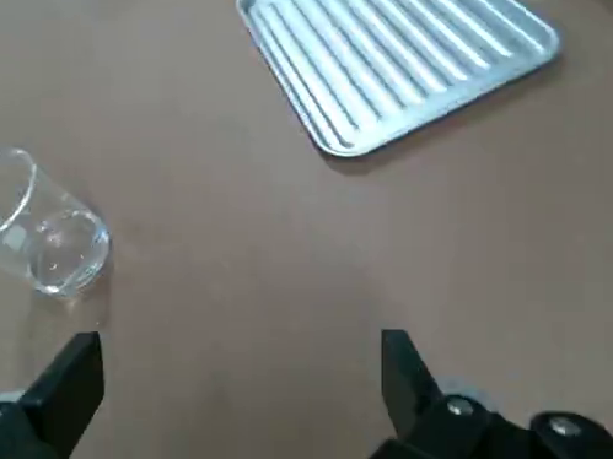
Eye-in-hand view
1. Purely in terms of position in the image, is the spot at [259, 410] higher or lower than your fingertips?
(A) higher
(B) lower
(B) lower
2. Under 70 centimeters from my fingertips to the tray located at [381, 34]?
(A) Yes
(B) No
(A) Yes
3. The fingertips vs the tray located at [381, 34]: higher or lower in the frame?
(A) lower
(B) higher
(A) lower
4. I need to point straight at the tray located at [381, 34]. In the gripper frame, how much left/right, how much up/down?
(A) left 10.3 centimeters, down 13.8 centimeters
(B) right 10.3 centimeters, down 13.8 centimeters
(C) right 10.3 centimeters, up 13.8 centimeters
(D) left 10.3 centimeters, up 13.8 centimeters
(C) right 10.3 centimeters, up 13.8 centimeters
